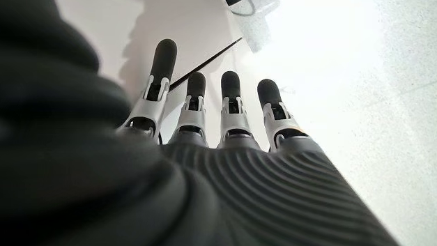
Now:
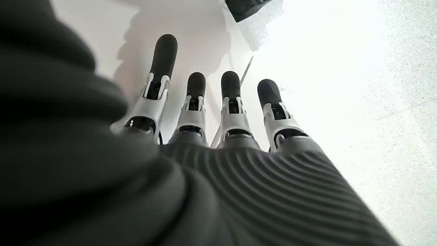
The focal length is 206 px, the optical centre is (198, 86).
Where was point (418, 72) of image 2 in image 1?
[408, 58]
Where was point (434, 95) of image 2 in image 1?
[424, 81]
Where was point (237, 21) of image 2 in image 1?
[229, 4]
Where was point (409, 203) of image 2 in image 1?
[397, 191]
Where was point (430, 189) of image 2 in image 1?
[418, 178]
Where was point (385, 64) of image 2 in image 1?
[375, 50]
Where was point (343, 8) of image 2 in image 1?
out of view
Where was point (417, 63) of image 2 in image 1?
[408, 48]
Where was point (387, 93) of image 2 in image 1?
[377, 79]
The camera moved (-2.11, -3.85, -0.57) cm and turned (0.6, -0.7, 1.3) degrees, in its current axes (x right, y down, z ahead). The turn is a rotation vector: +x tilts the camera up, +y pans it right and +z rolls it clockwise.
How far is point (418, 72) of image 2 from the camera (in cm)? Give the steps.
In image 1: (408, 58)
Lens distortion: small
Without the rotation = (408, 58) rotated by (-0.6, 0.7, -1.3) degrees = (412, 55)
Parallax in y = 55 - 72 = -17 px
Pixels from centre = 55 - 86 = -31 px
Depth = (focal length * move down - pixels from centre * move ahead) / parallax = (206 * (-3.85) - (-31) * (-0.57)) / (-17) = (-793.1 - 17.67) / (-17) = -810.77 / (-17) = 47.7 cm
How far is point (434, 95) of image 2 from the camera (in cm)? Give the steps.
In image 1: (424, 81)
Lens distortion: too large to triangulate
Depth ≈ 46.7 cm
